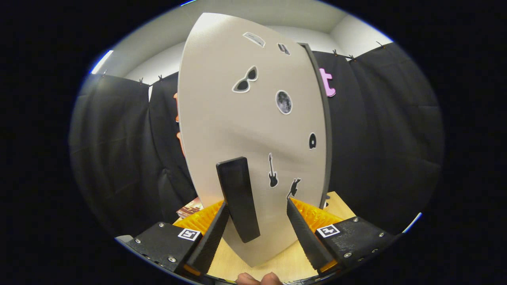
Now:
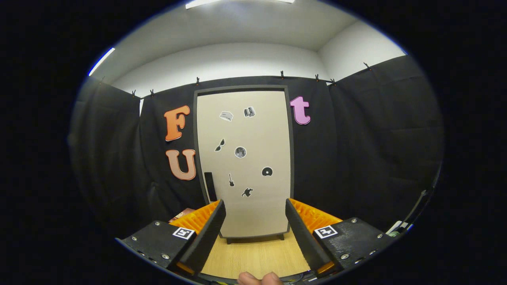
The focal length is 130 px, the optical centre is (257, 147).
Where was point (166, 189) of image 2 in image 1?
[178, 179]
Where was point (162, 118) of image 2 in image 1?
[171, 100]
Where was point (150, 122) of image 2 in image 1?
[160, 105]
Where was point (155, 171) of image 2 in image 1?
[165, 158]
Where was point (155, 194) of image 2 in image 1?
[165, 184]
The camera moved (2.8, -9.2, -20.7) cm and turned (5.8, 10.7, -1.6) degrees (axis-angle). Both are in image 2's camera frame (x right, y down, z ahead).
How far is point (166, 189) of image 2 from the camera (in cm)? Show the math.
Same point in image 1: (178, 179)
Lens distortion: too large to triangulate
Estimated depth ≈ 102.6 cm
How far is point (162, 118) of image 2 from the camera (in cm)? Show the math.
Same point in image 1: (171, 100)
Lens distortion: too large to triangulate
Estimated depth ≈ 100.3 cm
